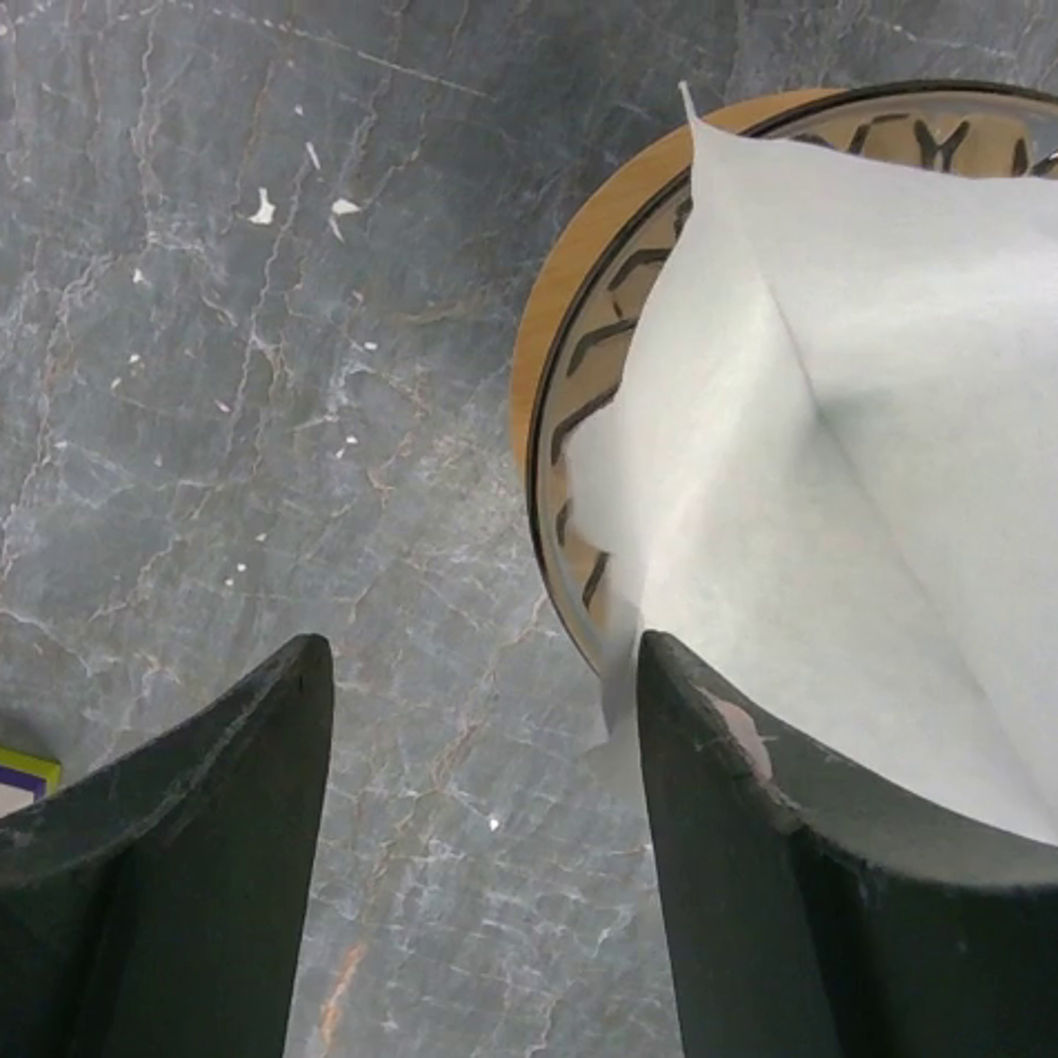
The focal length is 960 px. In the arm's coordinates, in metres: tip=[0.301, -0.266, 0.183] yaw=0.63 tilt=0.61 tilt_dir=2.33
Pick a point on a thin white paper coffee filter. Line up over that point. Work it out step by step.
Thin white paper coffee filter: at (1030, 583)
Going straight down, the gripper lands at: (530, 452)
Error right in the picture ≈ 0.082 m
Error up in the picture ≈ 0.012 m (measured parallel to the ground, though from here the point appears below the landing spot)
Picture right, in the arm's axes = (cos(yaw), sin(yaw)) = (cos(0.63), sin(0.63)) = (0.808, 0.589)
Picture up, in the arm's axes = (-sin(yaw), cos(yaw)) = (-0.589, 0.808)
Move = error right · picture right + error up · picture up = 0.082 · (0.808, 0.589) + 0.012 · (-0.589, 0.808) = (0.059, 0.058) m
Target = tip + move = (0.301, -0.266) + (0.059, 0.058) = (0.360, -0.208) m
Distance to move = √(0.059² + 0.058²) = 0.083 m
Already lined up (within 0.02 m)? 0.083 ≥ 0.02, so no
